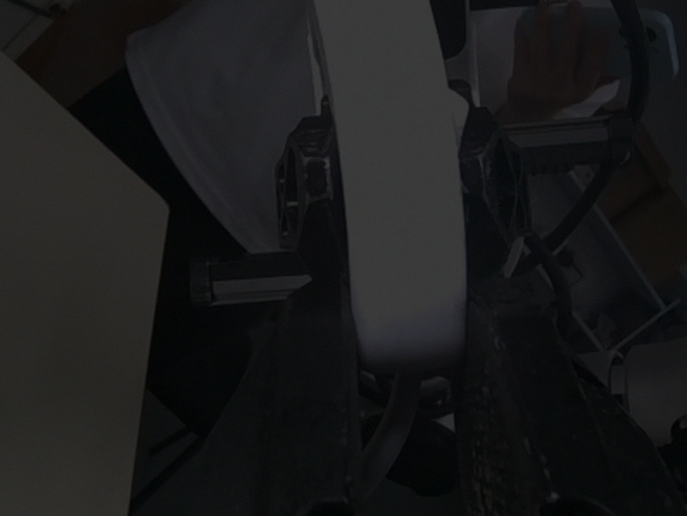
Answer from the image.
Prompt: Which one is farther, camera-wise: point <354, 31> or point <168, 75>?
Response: Point <168, 75>

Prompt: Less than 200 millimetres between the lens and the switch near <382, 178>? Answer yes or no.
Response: Yes

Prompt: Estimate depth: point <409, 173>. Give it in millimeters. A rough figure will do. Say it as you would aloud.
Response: Eighty-three millimetres

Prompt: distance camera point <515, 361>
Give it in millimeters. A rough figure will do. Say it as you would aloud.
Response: Seventy-three millimetres

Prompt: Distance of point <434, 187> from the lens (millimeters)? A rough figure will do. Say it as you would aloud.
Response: Eighty-three millimetres

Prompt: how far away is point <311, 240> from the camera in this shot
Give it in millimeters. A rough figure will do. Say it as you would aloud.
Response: Ninety-seven millimetres

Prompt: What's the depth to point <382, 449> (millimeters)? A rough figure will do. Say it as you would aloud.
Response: One hundred one millimetres

